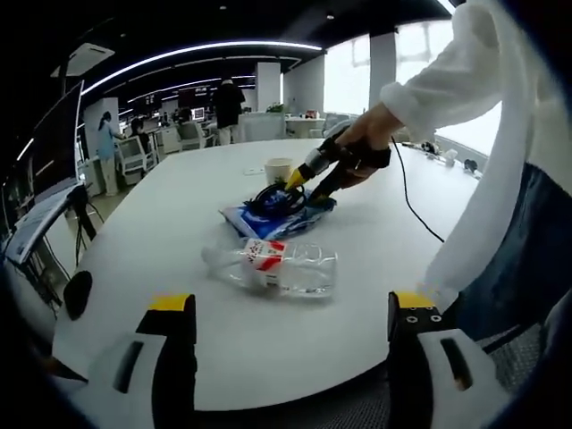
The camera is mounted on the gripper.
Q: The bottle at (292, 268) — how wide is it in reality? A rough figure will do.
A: approx. 6 cm
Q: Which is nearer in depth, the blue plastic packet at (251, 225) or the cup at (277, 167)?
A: the blue plastic packet
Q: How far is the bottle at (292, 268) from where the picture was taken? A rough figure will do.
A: approx. 20 cm
